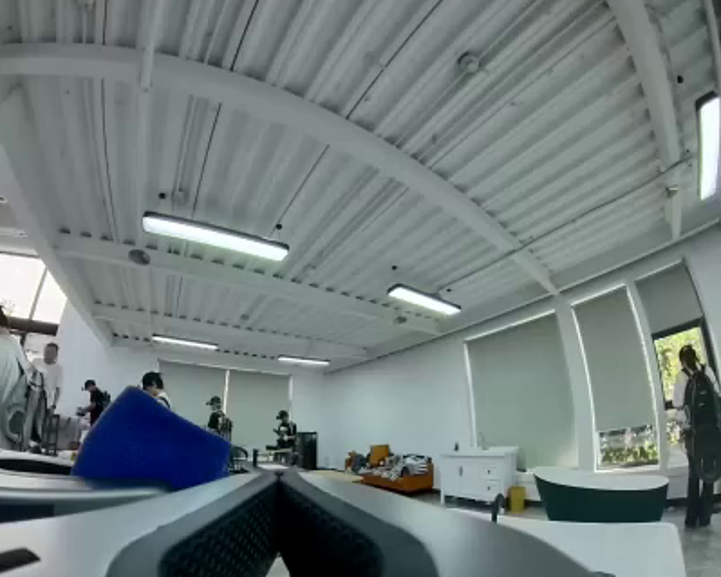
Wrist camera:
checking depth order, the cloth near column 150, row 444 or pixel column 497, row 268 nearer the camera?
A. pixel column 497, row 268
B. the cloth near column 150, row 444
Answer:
B
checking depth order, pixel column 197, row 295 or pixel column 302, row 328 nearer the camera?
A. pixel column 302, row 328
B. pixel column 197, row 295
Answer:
B
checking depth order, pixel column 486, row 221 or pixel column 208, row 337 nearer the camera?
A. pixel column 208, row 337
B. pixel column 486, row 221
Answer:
B
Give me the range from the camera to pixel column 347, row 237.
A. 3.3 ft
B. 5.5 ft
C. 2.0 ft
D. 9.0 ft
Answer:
D
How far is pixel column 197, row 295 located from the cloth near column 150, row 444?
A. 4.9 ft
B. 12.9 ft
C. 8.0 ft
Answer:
B
